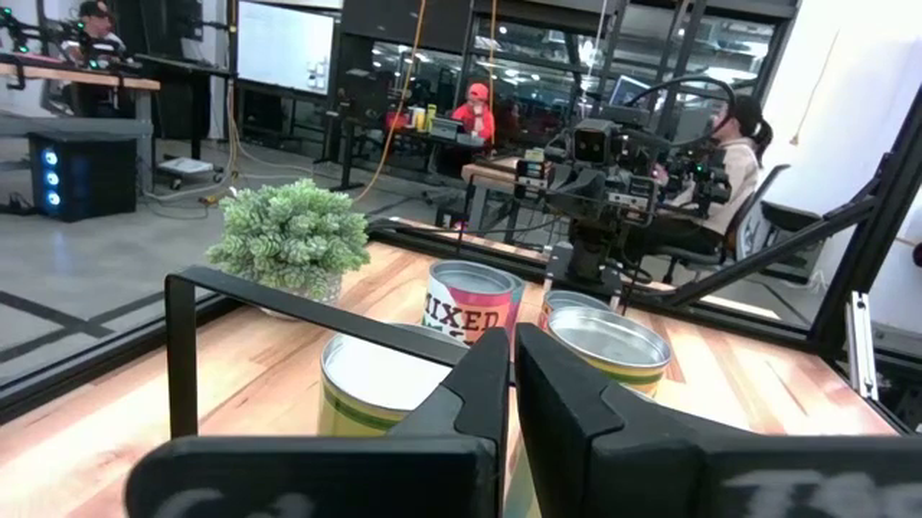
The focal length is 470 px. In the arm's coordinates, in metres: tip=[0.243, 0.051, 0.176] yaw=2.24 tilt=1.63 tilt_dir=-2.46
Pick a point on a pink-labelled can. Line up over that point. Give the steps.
Pink-labelled can: pixel (468, 297)
Where the gripper would land: below the picture
Error right in the picture ≈ 0.000 m
Error up in the picture ≈ 0.144 m
Picture right, in the arm's axes = (cos(yaw), sin(yaw)) = (cos(2.24), sin(2.24)) = (-0.620, 0.784)
Picture up, in the arm's axes = (-sin(yaw), cos(yaw)) = (-0.784, -0.620)
Move = error right × picture right + error up × picture up = 0.000 × (-0.620, 0.784) + 0.144 × (-0.784, -0.620) = (-0.113, -0.089) m
Goal = tip + move = (0.243, 0.051) + (-0.113, -0.089) = (0.130, -0.038) m
Length of the move = √((-0.113)² + (-0.089)²) = 0.144 m
Lined up before moving (within 0.02 m)? 0.144 ≥ 0.02, so no
